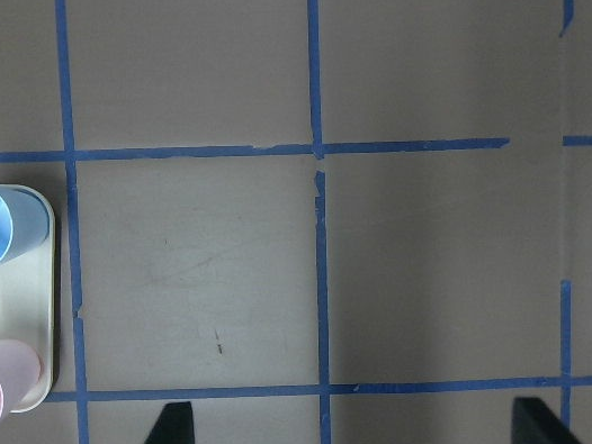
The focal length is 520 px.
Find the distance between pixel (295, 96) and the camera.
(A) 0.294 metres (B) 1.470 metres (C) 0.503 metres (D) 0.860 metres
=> (C)
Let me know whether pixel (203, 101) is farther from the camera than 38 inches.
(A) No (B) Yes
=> (A)
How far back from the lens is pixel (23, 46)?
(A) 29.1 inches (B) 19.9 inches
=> (B)
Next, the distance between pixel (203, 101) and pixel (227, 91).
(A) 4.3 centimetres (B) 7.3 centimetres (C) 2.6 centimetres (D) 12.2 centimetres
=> (C)
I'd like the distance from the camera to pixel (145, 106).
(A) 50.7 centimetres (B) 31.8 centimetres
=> (A)
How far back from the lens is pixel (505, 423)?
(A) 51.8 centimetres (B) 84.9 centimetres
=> (A)
